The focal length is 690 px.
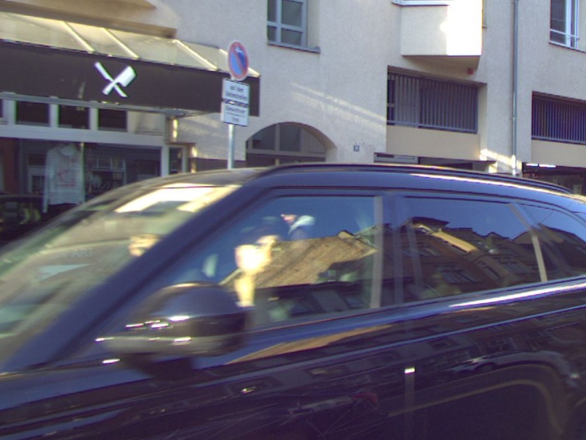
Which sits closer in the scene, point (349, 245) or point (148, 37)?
point (349, 245)

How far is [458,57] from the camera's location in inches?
491

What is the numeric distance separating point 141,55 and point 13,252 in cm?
738

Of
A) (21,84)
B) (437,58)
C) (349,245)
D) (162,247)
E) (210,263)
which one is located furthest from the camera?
(437,58)

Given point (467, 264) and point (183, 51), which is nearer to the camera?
point (467, 264)

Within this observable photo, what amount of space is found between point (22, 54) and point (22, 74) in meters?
0.20

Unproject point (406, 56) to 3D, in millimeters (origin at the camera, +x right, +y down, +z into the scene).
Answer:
(2047, -2818, 12170)

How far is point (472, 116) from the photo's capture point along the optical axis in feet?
47.2

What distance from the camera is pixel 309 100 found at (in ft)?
36.5

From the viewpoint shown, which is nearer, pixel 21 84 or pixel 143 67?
pixel 21 84

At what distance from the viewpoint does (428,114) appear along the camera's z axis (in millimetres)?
15709

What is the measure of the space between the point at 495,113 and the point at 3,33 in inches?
354

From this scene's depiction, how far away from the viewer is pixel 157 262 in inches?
116

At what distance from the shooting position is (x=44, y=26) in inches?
353

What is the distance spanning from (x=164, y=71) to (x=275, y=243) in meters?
6.61

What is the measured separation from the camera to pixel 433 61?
1253cm

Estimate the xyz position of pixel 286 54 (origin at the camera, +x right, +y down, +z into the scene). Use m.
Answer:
(-0.07, -2.50, 10.85)

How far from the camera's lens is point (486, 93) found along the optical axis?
44.1 feet

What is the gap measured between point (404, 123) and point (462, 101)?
2.99 meters

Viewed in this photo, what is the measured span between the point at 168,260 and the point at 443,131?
10.8 meters

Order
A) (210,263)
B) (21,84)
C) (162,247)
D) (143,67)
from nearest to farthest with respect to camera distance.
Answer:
(162,247), (210,263), (21,84), (143,67)

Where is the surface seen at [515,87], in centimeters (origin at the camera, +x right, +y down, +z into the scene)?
(457, -262, 1372)

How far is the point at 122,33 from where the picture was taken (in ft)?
30.4
